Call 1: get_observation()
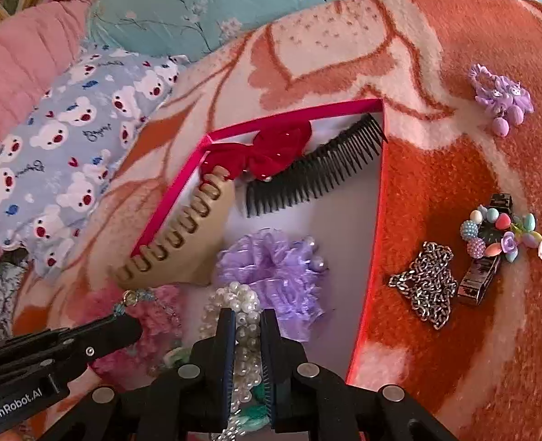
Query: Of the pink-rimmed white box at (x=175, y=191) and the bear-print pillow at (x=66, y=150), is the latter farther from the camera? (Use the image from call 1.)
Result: yes
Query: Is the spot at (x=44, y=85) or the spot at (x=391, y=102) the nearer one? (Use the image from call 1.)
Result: Of the spot at (x=391, y=102) and the spot at (x=44, y=85), the one nearer the lens is the spot at (x=391, y=102).
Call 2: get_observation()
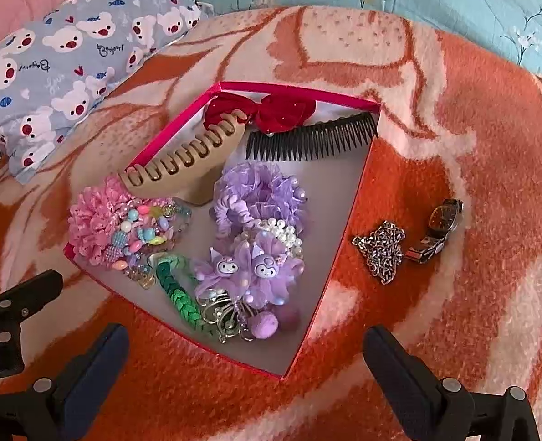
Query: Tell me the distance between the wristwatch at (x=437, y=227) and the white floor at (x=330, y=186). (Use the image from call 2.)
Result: distance from the wristwatch at (x=437, y=227) to the white floor at (x=330, y=186) is roughly 4.1 inches
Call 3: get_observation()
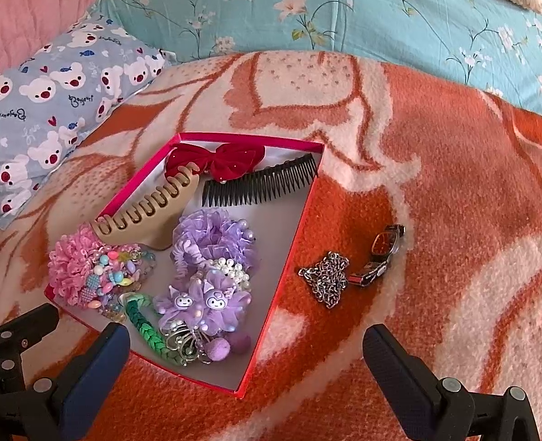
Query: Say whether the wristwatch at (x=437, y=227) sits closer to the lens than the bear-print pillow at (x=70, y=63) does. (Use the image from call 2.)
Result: yes
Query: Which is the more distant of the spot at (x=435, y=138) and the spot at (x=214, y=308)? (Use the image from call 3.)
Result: Of the spot at (x=435, y=138) and the spot at (x=214, y=308), the one sitting further away is the spot at (x=435, y=138).
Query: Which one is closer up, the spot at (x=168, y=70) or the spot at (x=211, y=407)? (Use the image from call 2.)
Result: Between the spot at (x=168, y=70) and the spot at (x=211, y=407), the one closer to the camera is the spot at (x=211, y=407).
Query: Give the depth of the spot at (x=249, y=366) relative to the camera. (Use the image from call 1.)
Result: The spot at (x=249, y=366) lies at roughly 4.3 inches from the camera.
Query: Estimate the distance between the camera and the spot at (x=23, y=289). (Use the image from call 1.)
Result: The spot at (x=23, y=289) appears at a camera distance of 16.5 inches.
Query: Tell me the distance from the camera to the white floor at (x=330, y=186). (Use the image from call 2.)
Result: Judging by eye, the white floor at (x=330, y=186) is 9.5 inches from the camera.
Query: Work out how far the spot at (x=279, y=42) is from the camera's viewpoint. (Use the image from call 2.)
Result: The z-distance from the camera to the spot at (x=279, y=42) is 16.9 inches.
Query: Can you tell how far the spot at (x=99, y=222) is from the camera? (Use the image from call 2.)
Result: From the lens, the spot at (x=99, y=222) is about 7.9 inches away.
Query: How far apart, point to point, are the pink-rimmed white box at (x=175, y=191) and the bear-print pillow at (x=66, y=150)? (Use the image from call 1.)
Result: Straight-line distance, the pink-rimmed white box at (x=175, y=191) to the bear-print pillow at (x=66, y=150): 11.4 inches.
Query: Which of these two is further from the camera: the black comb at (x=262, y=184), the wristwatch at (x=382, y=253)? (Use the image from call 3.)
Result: In terms of distance to the camera, between the black comb at (x=262, y=184) and the wristwatch at (x=382, y=253) the larger belongs to the black comb.
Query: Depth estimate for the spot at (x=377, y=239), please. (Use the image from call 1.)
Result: The spot at (x=377, y=239) has a depth from the camera of 5.8 inches.
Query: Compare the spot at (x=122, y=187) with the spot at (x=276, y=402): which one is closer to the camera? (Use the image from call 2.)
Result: Between the spot at (x=122, y=187) and the spot at (x=276, y=402), the lens is nearest to the spot at (x=276, y=402).
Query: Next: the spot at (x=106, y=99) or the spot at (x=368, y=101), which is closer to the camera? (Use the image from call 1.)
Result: Depth-wise, of the spot at (x=106, y=99) and the spot at (x=368, y=101), the nearer is the spot at (x=368, y=101).
